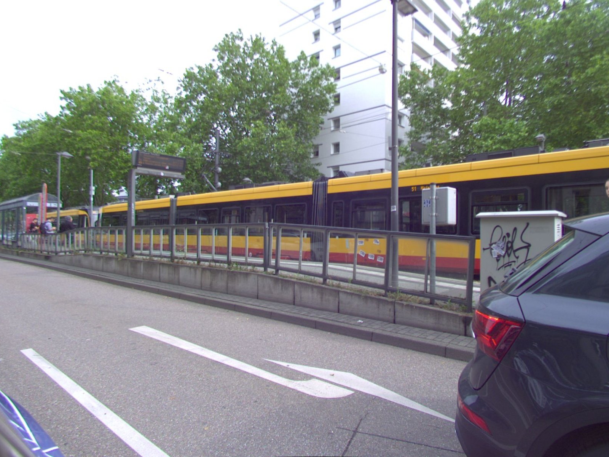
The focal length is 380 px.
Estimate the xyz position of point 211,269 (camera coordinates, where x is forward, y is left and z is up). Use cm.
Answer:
(833, 202, -87)

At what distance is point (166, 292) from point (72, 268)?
25.3 feet

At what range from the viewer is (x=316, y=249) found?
1431cm

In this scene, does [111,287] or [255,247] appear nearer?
[111,287]

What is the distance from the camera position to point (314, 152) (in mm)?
46255

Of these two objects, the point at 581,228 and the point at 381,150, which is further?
the point at 381,150

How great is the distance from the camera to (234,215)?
21723mm

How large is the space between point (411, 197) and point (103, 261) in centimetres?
1015

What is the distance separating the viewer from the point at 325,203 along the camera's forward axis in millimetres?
14071

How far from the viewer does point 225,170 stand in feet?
137

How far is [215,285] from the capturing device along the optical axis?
8.32 m

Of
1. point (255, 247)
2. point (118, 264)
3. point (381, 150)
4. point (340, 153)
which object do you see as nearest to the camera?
point (118, 264)

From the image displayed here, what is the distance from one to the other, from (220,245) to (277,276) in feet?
39.1

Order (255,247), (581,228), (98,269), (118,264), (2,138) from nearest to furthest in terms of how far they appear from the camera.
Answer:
(581,228), (118,264), (98,269), (255,247), (2,138)

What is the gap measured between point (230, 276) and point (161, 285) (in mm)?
2717

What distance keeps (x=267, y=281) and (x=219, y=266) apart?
1.94 meters

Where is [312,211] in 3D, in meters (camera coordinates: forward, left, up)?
(14.39, -0.32, 0.64)

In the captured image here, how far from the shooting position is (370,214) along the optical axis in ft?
41.5

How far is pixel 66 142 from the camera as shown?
144 ft

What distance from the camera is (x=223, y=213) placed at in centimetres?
1845

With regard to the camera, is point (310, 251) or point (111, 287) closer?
point (111, 287)

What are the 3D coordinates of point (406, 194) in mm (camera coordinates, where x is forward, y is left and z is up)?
(11695, -3191, 1035)

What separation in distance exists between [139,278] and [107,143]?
113 feet
